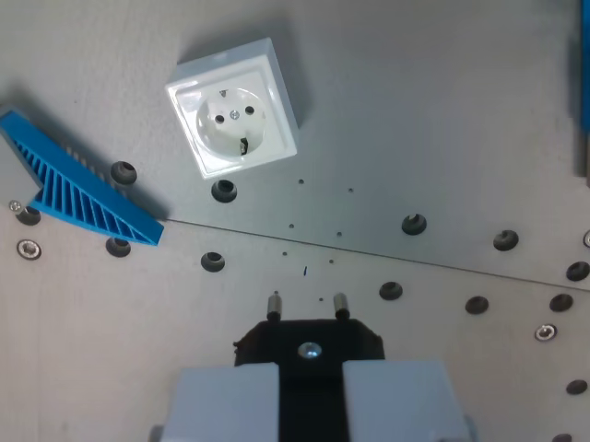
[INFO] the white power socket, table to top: 5 cm
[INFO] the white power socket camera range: 33 cm
